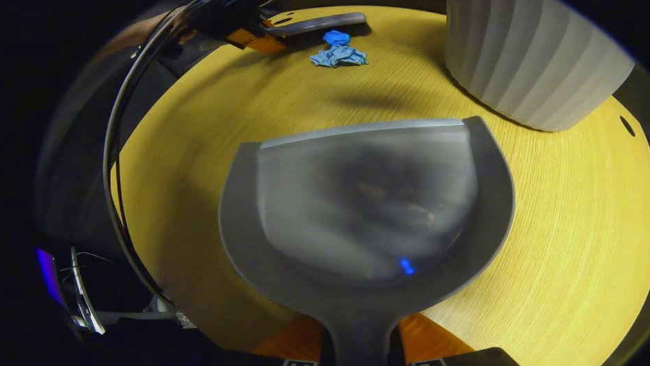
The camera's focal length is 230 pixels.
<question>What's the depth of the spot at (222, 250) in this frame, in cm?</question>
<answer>17.7 cm</answer>
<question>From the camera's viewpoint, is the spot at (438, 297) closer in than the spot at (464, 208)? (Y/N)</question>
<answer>Y</answer>
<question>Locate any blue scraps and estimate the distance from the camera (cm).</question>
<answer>(338, 52), 22.0 cm</answer>
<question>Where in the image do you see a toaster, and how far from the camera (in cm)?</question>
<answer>I can't spot any toaster.</answer>
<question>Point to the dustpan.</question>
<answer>(364, 211)</answer>
